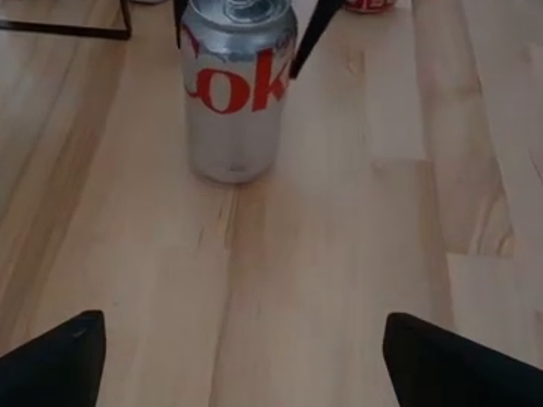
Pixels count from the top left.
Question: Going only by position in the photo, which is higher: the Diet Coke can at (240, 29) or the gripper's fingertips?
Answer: the Diet Coke can at (240, 29)

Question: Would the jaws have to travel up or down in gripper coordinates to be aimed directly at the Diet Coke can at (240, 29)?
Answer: up

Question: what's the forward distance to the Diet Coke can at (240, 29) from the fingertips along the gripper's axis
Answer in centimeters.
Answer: approx. 17.5 cm

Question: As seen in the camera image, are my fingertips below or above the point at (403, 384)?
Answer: above

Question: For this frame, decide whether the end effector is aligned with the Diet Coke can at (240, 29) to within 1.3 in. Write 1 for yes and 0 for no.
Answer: 0

